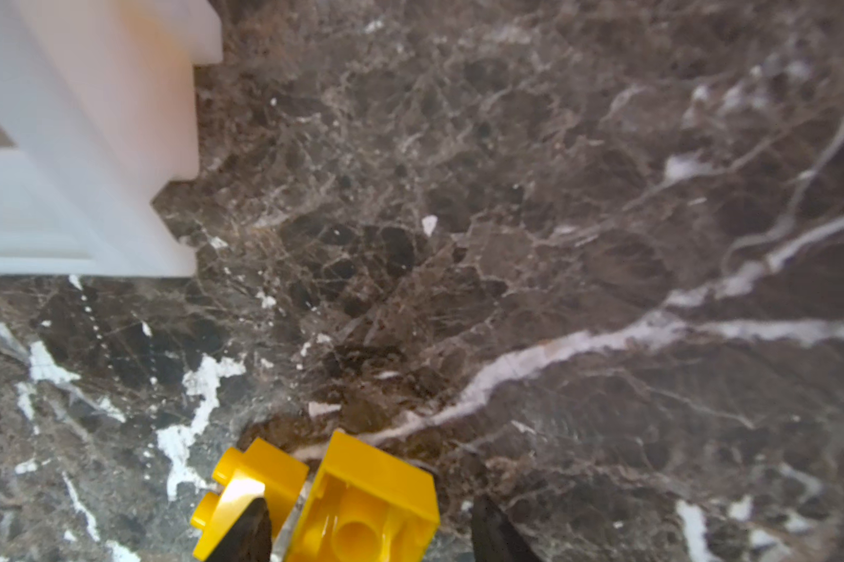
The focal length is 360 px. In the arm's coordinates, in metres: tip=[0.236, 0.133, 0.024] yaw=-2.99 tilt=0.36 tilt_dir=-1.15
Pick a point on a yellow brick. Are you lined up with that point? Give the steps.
Yellow brick: at (361, 544)
Where the gripper would land: (367, 518)
Gap right in the image ~ -0.001 m
Gap up in the image ~ -0.003 m
Image right, in the arm's axes = (cos(yaw), sin(yaw)) = (cos(-2.99), sin(-2.99)) = (-0.989, -0.151)
Image up, in the arm's axes = (-sin(yaw), cos(yaw)) = (0.151, -0.989)
Move = gap right * image right + gap up * image up = -0.001 * (-0.989, -0.151) + (-0.003) * (0.151, -0.989) = (0.001, 0.003) m
Goal = tip + move = (0.236, 0.133) + (0.001, 0.003) = (0.237, 0.136) m
Length of the move = sqrt(0.001**2 + 0.003**2) = 0.003 m
Lined up (within 0.02 m)? 0.003 < 0.02, so yes
